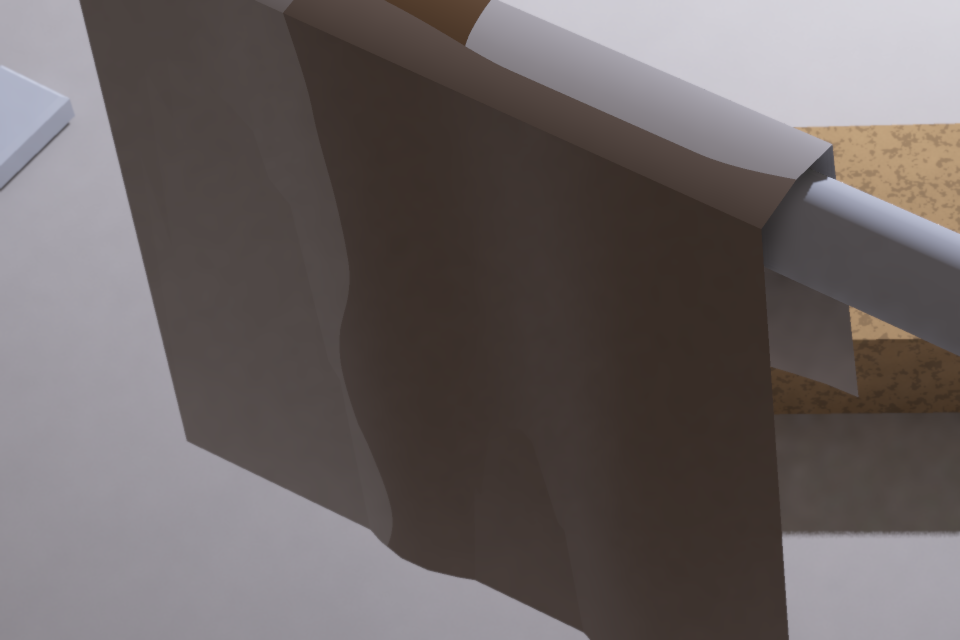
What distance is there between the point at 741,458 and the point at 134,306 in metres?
0.305

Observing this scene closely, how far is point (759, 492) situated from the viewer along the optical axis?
2.188ft

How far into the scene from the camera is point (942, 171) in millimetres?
867

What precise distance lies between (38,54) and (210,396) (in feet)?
0.777

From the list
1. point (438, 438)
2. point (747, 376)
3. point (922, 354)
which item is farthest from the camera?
point (922, 354)

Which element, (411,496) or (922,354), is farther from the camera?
(922,354)

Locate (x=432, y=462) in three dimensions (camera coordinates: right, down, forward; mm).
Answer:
(-12, 35, 746)

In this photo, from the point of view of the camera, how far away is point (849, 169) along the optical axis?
2.861 feet

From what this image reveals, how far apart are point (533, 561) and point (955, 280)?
0.200 m

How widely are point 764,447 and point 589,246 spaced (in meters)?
0.059

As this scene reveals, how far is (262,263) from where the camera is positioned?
2.409 ft

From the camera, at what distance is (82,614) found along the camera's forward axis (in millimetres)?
846

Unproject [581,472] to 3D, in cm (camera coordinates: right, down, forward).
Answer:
(2.4, 3.6, 70.7)

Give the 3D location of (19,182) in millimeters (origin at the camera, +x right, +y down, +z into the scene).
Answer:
(-146, -44, 956)

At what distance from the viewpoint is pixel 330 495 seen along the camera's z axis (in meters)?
0.793

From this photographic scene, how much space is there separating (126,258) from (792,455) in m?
0.220

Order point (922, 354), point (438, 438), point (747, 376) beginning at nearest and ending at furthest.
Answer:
1. point (747, 376)
2. point (438, 438)
3. point (922, 354)

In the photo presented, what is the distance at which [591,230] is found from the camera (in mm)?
634

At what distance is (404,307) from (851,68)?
285 mm

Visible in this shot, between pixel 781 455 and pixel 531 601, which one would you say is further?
pixel 781 455

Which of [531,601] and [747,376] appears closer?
[747,376]

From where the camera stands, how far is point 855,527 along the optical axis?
2.731 ft

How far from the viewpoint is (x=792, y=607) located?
2.684 feet
